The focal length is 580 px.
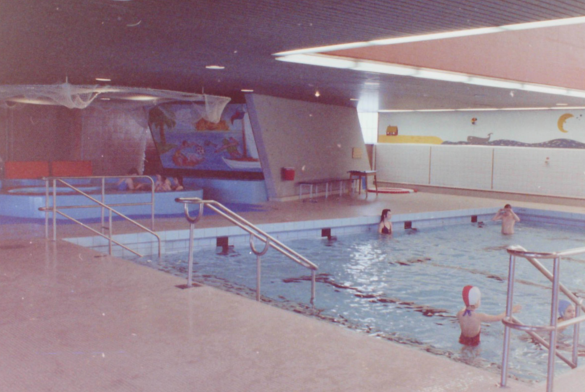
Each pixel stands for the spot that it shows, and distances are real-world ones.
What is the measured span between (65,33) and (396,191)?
46.2 ft

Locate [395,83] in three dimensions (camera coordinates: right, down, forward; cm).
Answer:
(202, -221, 1138)

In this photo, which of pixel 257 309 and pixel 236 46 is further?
pixel 236 46

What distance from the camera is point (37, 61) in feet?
29.0

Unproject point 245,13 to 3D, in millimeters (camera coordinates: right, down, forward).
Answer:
(-452, -1758, 5512)

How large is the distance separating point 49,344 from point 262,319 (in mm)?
1551

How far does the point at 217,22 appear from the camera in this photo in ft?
19.4

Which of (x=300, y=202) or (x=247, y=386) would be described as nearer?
(x=247, y=386)

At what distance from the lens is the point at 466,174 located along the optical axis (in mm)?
20071

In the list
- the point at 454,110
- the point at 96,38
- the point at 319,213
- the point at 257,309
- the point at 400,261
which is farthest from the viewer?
the point at 454,110

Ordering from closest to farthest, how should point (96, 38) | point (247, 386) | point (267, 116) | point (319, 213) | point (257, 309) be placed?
point (247, 386), point (257, 309), point (96, 38), point (319, 213), point (267, 116)

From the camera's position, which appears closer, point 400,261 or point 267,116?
point 400,261

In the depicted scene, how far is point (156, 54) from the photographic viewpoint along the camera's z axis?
811 centimetres

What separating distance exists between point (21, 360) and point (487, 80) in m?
9.59

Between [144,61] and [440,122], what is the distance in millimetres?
14393

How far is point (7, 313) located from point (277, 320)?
6.94 feet

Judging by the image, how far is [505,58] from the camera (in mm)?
10997

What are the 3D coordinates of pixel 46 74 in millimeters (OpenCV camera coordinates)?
(-4691, -2315, 10852)

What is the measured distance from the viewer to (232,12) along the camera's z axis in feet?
18.0

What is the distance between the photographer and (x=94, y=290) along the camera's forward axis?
527 cm

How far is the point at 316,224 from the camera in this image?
11546 mm

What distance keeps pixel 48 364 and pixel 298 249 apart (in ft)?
23.6

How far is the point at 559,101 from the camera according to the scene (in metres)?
15.4
